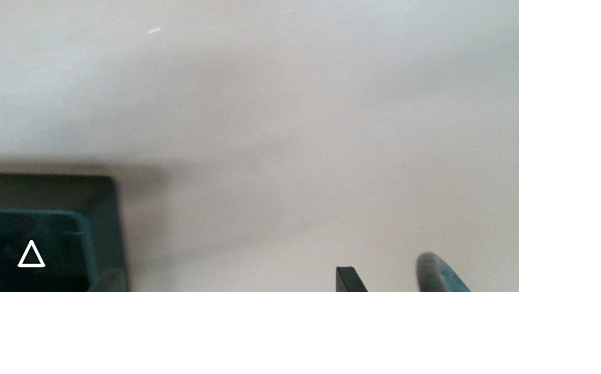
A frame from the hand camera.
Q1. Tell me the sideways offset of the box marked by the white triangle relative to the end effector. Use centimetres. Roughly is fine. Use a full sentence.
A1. With respect to the gripper tips, the lateral displacement of the box marked by the white triangle is 26 centimetres to the left.

